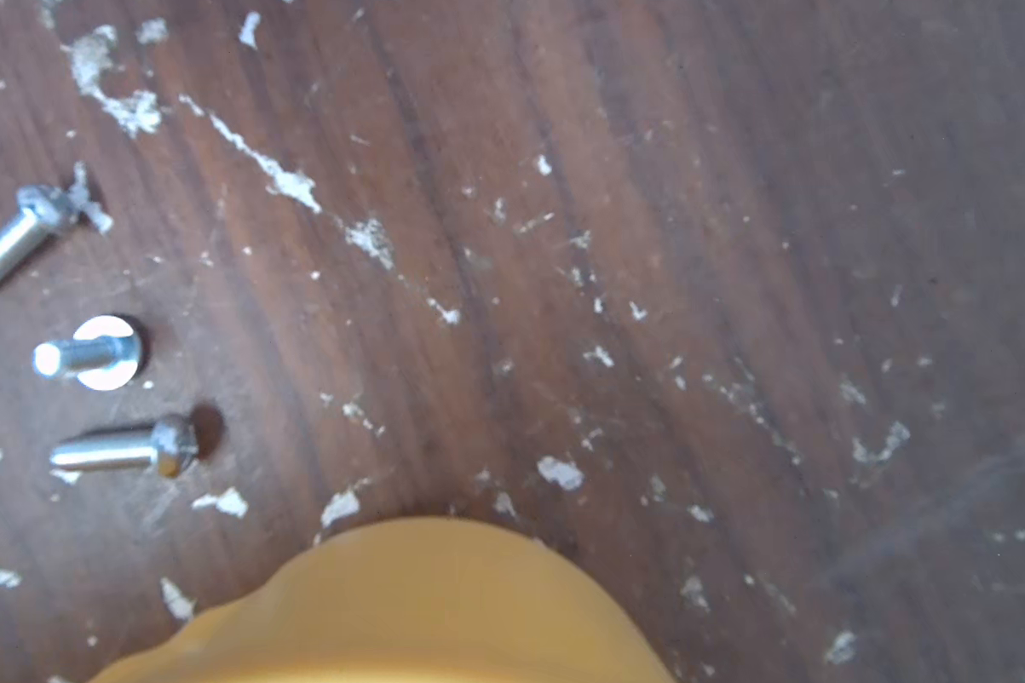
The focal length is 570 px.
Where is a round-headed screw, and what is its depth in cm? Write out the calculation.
Position in the image: (103, 355)
Endpoints: (53, 378), (139, 335)
Size in pixels = sqrt((139 - 53)^2 + (378 - 335)^2) = 96 px
Real size ≈ 1.6 cm
Depth = focal length * real size / size in pixels = 570 * 1.6 / 96 = 9.5 cm
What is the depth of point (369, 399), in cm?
10.0
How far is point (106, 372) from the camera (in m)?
0.099
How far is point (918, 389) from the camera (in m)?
0.099
